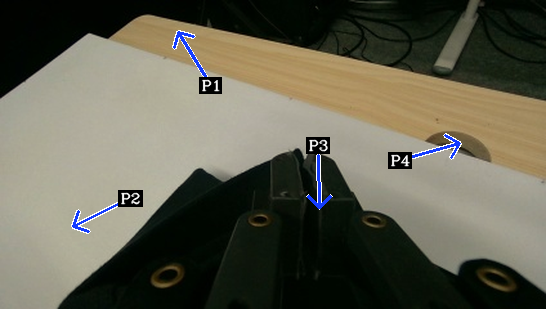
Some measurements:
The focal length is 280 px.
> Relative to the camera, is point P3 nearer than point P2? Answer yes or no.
yes
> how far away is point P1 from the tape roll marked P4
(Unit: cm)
41.9 cm
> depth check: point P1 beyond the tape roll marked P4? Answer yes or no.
yes
